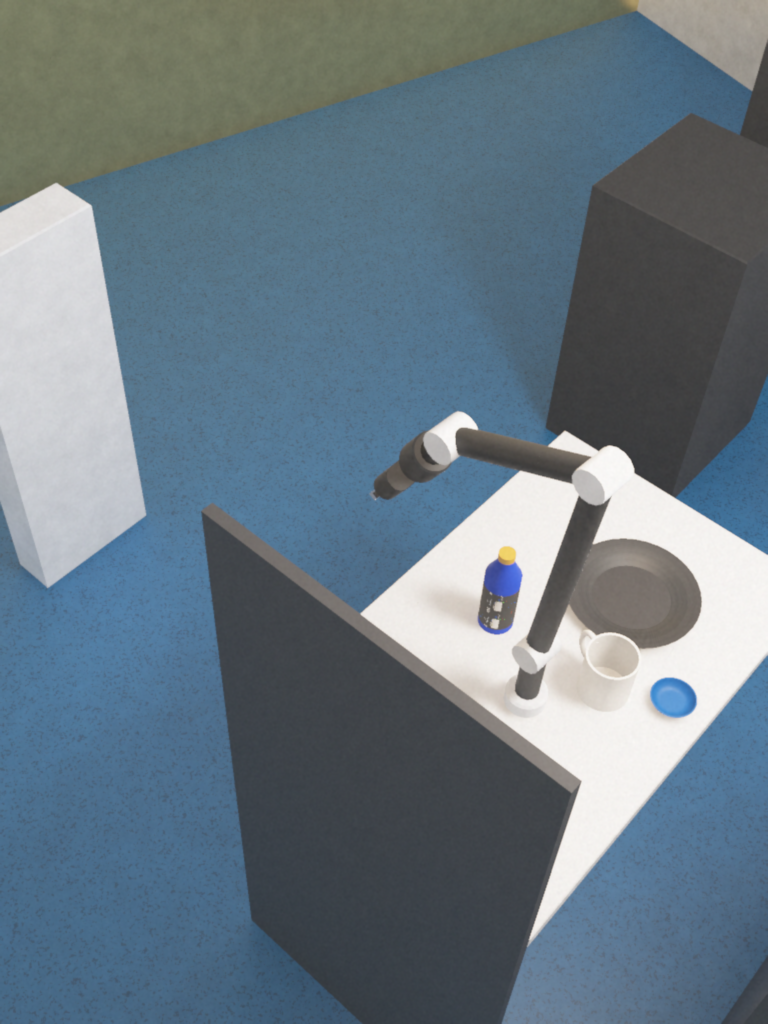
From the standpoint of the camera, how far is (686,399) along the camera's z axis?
316.6cm

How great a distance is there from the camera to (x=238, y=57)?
432.3 centimetres

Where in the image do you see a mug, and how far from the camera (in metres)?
[610, 663], 2.095 metres

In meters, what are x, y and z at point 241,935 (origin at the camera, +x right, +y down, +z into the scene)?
(-0.304, 0.903, 2.623)

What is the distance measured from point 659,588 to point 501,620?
31.7 centimetres

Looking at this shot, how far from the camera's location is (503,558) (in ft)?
6.608

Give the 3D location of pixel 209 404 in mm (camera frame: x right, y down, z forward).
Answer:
(-516, -318, 3638)

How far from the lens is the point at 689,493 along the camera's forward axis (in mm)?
3477

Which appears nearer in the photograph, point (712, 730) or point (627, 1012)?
point (627, 1012)

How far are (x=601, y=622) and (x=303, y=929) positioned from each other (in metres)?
0.861

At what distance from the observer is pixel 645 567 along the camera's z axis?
7.376 ft

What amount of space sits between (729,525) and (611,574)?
50.84 inches

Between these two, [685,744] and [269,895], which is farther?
[269,895]

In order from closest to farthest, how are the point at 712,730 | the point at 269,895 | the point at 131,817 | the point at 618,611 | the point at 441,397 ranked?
the point at 618,611, the point at 269,895, the point at 131,817, the point at 712,730, the point at 441,397

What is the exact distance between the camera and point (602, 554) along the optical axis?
225.4 centimetres

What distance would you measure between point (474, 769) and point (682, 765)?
158.0 cm

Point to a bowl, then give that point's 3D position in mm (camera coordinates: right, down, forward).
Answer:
(673,697), at (488, 312, 2073)

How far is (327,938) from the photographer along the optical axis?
2.332 metres

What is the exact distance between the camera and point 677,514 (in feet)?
7.677
